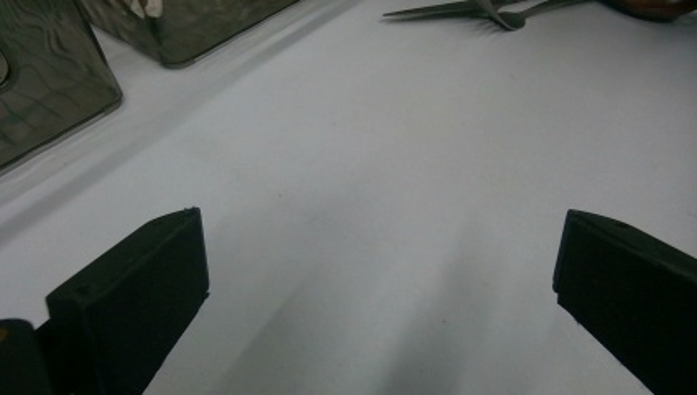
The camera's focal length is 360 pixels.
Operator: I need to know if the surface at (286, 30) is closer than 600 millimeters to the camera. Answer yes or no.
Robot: Yes.
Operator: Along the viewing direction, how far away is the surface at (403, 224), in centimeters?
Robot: The depth is 15 centimeters.
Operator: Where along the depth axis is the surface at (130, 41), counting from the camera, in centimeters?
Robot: Estimated at 20 centimeters.
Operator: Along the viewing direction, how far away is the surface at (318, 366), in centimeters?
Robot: 11 centimeters or so.
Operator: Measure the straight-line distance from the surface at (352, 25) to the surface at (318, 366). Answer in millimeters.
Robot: The distance is about 211 millimeters.
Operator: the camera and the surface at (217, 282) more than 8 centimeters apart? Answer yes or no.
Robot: Yes.
